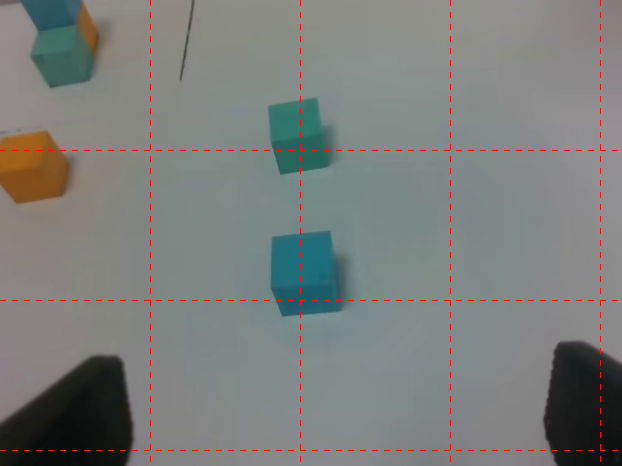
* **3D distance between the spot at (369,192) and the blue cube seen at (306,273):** 4.7 inches
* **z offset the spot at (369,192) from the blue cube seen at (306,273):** 3.7 inches
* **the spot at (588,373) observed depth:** 4.1 inches
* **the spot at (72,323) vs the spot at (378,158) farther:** the spot at (378,158)
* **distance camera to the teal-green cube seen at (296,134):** 17.9 inches
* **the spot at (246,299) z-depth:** 16.2 inches
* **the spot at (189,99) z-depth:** 22.2 inches
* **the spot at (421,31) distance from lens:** 23.4 inches
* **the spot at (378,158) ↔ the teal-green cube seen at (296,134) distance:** 3.0 inches
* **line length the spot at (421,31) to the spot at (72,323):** 16.8 inches
